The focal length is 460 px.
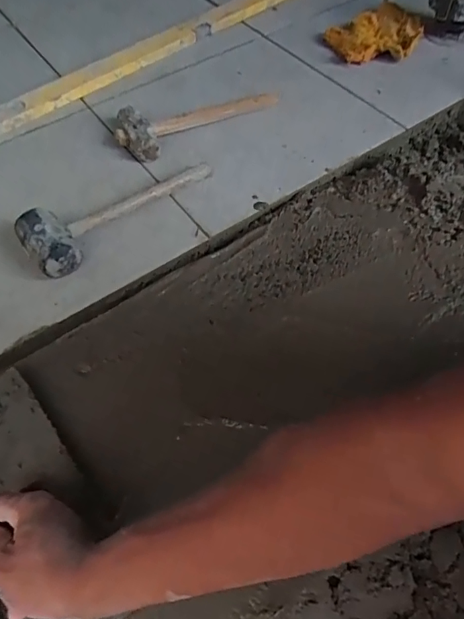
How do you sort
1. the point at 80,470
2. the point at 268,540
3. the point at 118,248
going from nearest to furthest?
the point at 268,540 → the point at 80,470 → the point at 118,248

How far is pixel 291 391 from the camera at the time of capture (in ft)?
1.68

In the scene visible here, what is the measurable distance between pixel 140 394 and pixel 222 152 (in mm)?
415

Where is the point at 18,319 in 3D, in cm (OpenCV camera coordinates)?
(-27.5, 1.3, 59.7)

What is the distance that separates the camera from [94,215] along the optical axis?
0.65 m

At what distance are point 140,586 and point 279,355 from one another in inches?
11.14

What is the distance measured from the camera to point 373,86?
0.82 meters

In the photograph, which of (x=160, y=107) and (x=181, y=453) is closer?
(x=181, y=453)

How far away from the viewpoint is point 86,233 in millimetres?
632

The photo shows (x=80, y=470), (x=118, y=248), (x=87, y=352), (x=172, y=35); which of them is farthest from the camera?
(x=172, y=35)

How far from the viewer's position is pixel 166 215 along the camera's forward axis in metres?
0.67

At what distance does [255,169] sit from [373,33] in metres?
0.41

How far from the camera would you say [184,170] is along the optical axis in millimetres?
718

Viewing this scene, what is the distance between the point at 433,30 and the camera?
87.5 centimetres

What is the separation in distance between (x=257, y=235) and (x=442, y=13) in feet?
2.04

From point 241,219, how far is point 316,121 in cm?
25.0

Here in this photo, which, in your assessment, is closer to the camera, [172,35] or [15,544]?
[15,544]

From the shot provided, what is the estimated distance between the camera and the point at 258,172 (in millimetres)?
725

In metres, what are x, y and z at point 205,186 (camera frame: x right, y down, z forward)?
(-0.041, -0.188, 0.699)

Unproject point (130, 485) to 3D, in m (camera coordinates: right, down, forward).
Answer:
(-0.103, 0.179, 0.470)

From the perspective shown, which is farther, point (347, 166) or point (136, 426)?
point (347, 166)

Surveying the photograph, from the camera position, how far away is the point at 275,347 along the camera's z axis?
548mm

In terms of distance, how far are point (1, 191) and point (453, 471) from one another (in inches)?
29.12
